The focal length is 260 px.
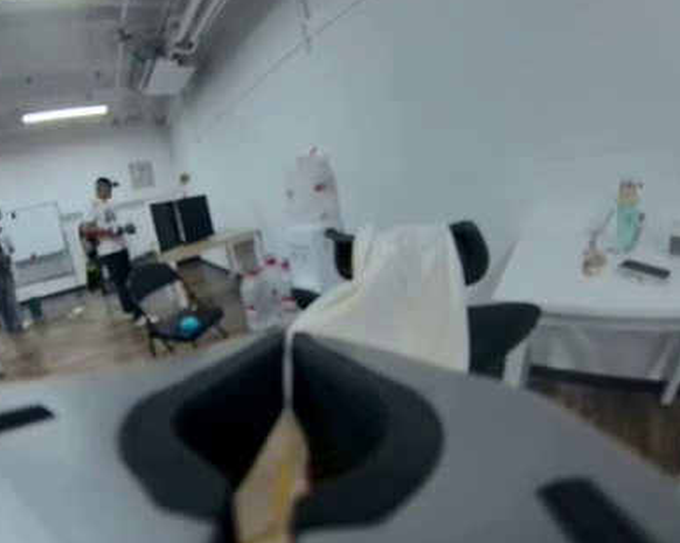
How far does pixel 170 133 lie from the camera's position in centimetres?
409.5

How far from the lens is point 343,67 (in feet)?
4.281

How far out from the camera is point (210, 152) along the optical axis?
117.89 inches

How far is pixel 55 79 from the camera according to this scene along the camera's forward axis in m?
1.678

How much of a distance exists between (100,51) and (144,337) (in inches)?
144.89

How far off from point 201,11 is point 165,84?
4.883ft

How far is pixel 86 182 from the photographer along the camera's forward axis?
3.157 m

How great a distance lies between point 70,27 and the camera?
1.006 m

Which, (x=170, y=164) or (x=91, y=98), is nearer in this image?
(x=91, y=98)

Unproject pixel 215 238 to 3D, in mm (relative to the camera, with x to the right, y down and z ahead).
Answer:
(-1305, -314, 2556)

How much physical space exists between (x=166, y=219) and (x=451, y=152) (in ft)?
7.895

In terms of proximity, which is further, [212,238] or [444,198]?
[212,238]

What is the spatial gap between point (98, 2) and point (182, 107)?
2.306 meters

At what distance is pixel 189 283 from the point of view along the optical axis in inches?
138.67

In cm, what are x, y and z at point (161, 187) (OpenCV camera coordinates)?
(-352.9, -154.0, 423.3)

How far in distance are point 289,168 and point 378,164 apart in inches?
24.03

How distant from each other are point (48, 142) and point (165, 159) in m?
2.323

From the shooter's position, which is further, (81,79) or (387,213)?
(81,79)

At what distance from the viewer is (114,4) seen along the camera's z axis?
43.20 inches

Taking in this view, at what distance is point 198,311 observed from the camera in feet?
5.589

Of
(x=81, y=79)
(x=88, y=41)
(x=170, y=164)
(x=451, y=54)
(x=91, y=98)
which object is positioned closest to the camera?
(x=451, y=54)

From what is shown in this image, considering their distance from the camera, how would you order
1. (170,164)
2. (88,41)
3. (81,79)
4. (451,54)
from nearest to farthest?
(451,54) < (88,41) < (81,79) < (170,164)

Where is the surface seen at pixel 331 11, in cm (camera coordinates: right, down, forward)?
(2.4, -161.6, 114.7)
